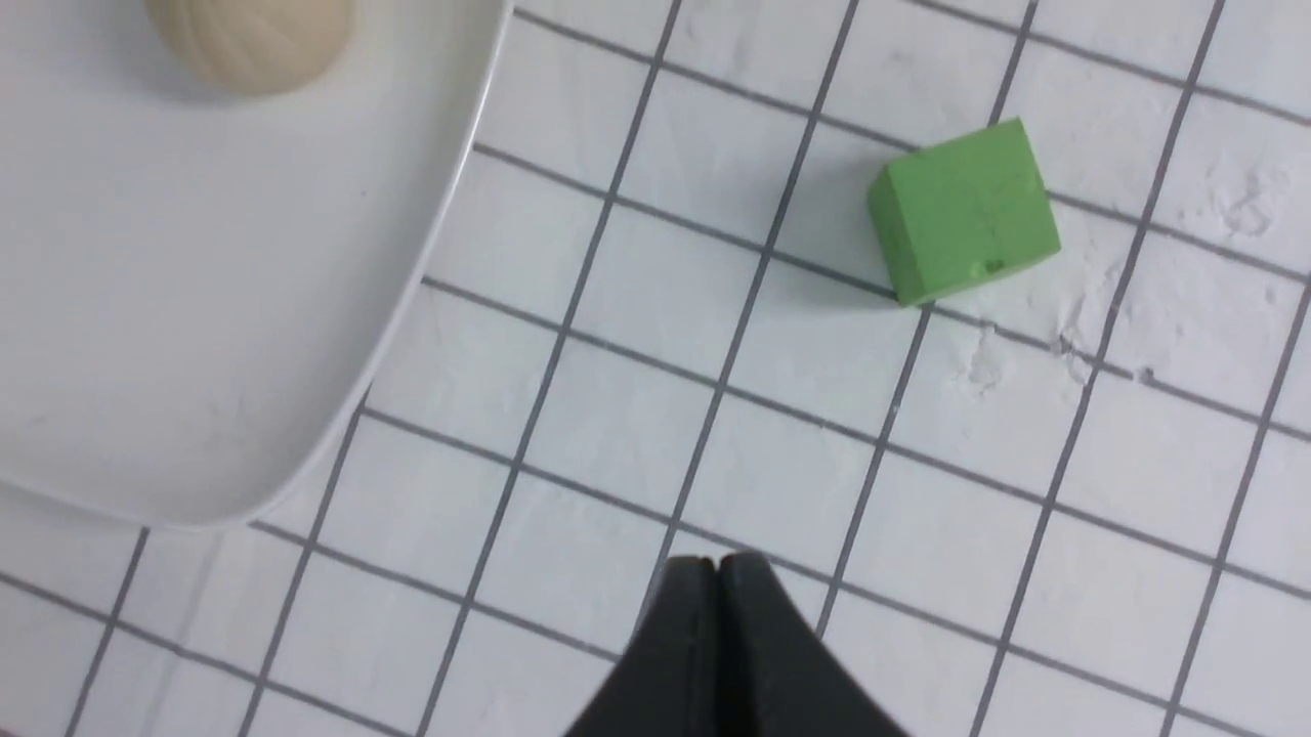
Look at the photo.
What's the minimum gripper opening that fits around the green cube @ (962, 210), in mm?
About 42 mm.
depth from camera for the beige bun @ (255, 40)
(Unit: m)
About 0.242 m.
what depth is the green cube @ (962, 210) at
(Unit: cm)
About 22.2 cm.
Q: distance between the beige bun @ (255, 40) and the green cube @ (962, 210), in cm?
About 18.4 cm.
